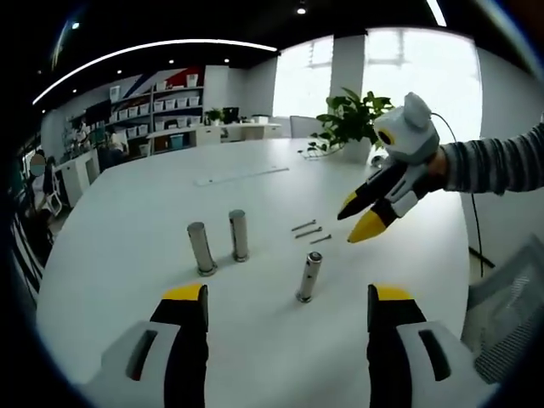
The distance between the lens and point (280, 303) is 0.17 m.
Looking at point (390, 76) and point (257, 68), the camera sits closer to point (390, 76).
The nearer to the camera, of point (231, 204) and point (303, 225), is point (303, 225).
